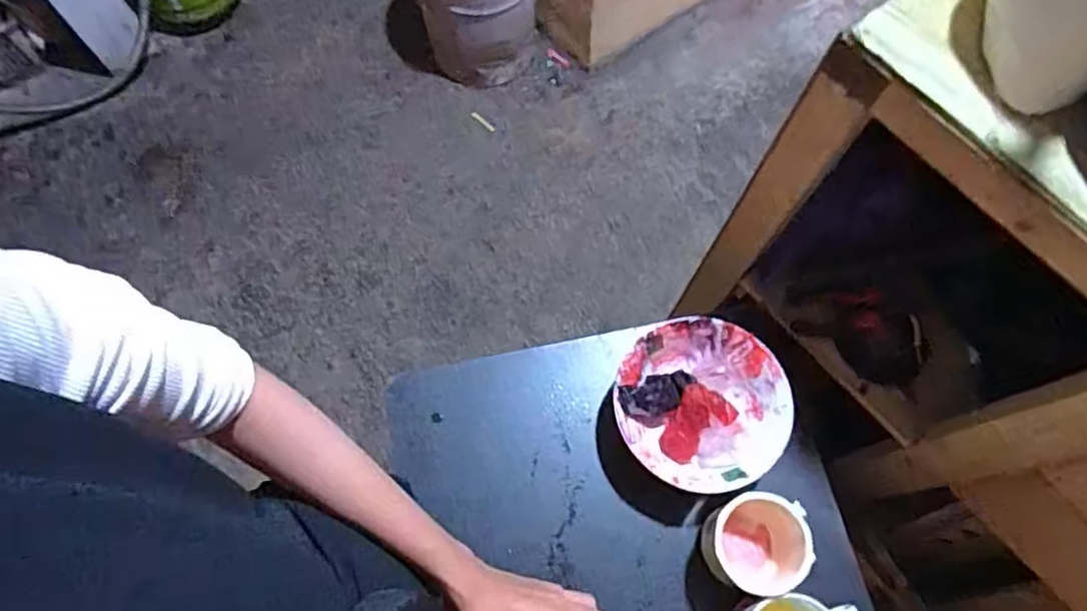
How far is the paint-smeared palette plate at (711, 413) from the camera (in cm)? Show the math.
Endpoints: (613, 405), (794, 405)
Physical size ≈ 16.8 cm
Size in the image = 794 - 613 = 181 px
Focal length ≈ 670 px
Depth = focal length × physical size / size in the image = 670 × 16.8 / 181 = 62.2 cm
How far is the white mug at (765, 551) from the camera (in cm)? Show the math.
Endpoints: (700, 545), (814, 545)
Physical size ≈ 9.8 cm
Size in the image = 814 - 700 = 114 px
Depth = focal length × physical size / size in the image = 670 × 9.8 / 114 = 57.6 cm
